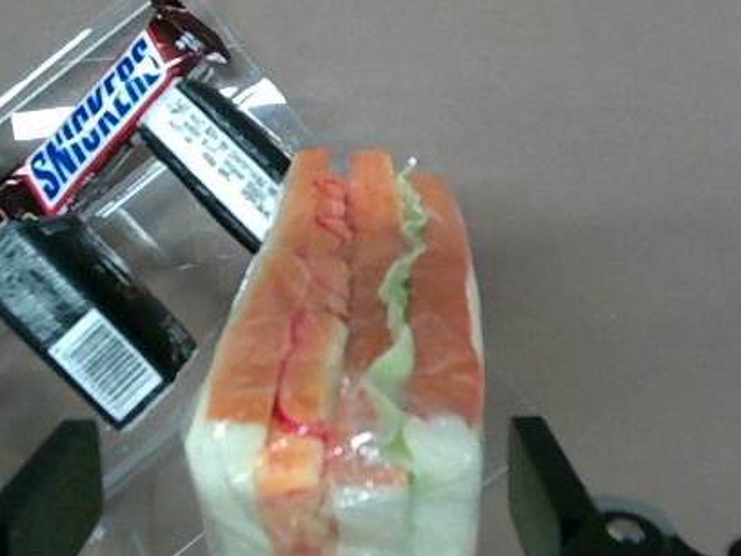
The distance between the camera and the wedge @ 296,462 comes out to 12 centimetres.
